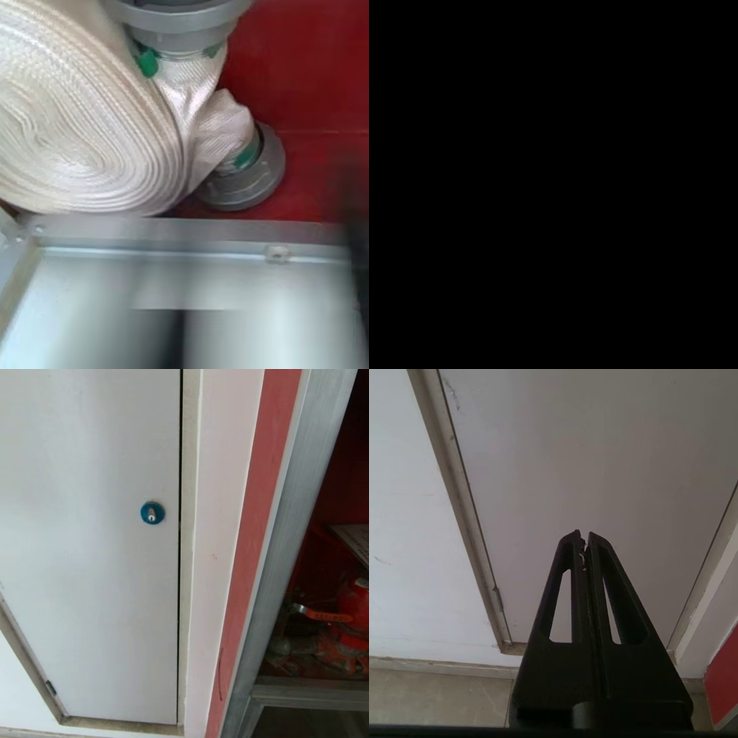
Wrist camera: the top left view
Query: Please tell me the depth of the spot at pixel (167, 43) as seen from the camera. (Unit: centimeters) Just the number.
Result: 35
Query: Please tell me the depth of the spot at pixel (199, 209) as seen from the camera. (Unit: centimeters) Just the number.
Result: 55
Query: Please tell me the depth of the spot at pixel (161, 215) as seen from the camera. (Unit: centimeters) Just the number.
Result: 53
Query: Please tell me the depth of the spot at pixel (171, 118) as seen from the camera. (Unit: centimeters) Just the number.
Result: 41
